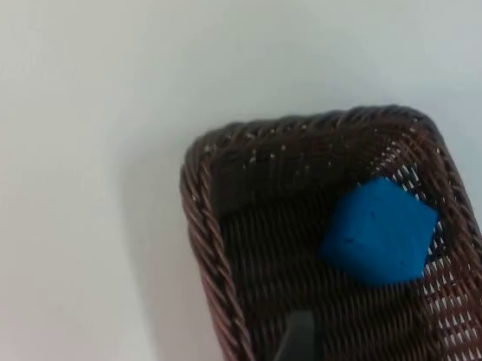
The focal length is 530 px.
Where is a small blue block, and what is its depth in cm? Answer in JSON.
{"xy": [377, 239], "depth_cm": 32.5}
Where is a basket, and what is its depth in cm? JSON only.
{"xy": [264, 183], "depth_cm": 35.3}
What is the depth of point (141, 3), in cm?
39.6
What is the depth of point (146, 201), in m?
0.35
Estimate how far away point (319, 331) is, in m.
0.35
